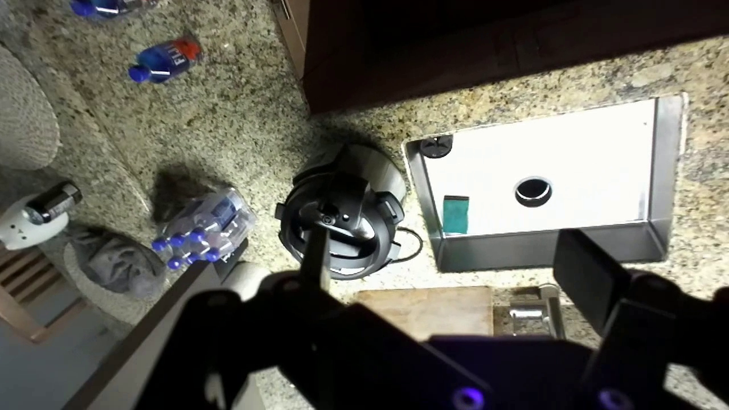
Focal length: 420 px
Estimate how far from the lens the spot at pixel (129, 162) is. 1.06 meters
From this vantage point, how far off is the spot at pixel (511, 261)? 1.10 meters
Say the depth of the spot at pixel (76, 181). 1.08 meters
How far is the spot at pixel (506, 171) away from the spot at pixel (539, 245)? 0.22 meters
